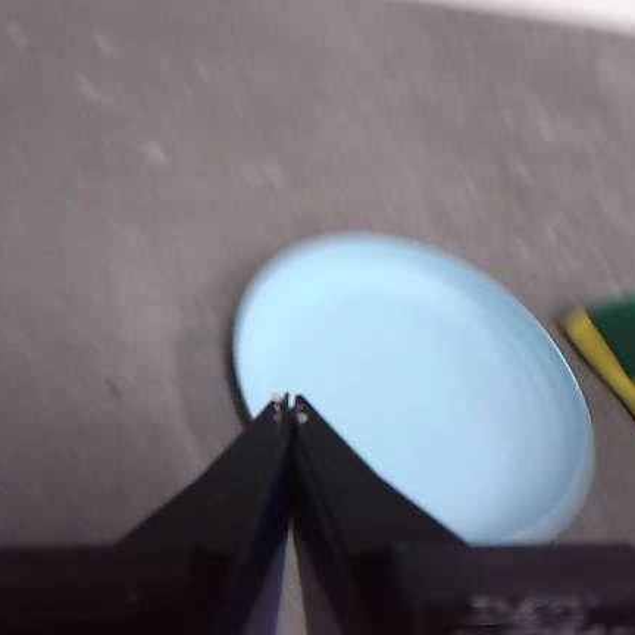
Input: Looking down the gripper's axis, how far ahead of the tips is the plate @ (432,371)?
Options: 0.45 m | 0.23 m | 0.86 m | 0.12 m
Output: 0.23 m
Input: How far to the left or right of where the gripper is pointing is the plate?
Options: left by 0.08 m | right by 0.08 m
Output: right by 0.08 m
